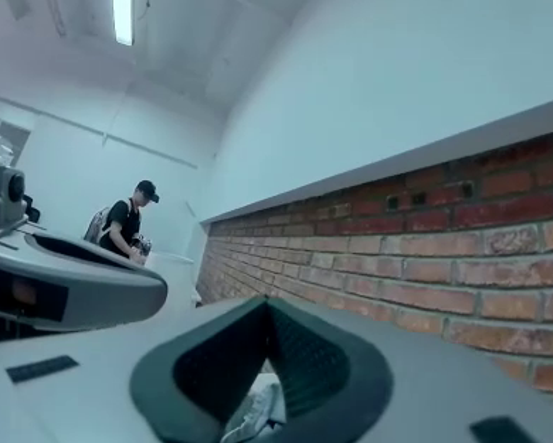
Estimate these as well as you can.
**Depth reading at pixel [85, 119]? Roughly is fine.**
About 1.9 m.

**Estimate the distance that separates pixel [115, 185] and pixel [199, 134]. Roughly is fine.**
About 1.3 m.

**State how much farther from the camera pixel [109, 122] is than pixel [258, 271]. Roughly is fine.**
About 0.9 m.

